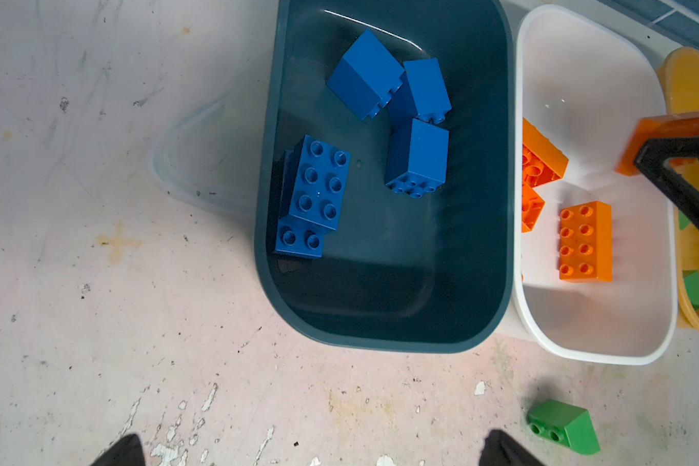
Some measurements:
Query: With col = 1 - int(2 * x / width), which index would the small orange studded plastic brick at column 585, row 220 get, column 1 or column 0? Answer in JSON.
Result: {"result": "column 0"}
Query: Would the centre of the photo get closer to the small orange studded plastic brick at column 585, row 220 if the small orange studded plastic brick at column 585, row 220 were nudged slightly leftward? Answer in JSON.
Result: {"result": "yes"}
Query: Facing the same way as the lens, would the white tub at column 588, row 89 be off to your right or left? Answer in JSON.
Result: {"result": "right"}
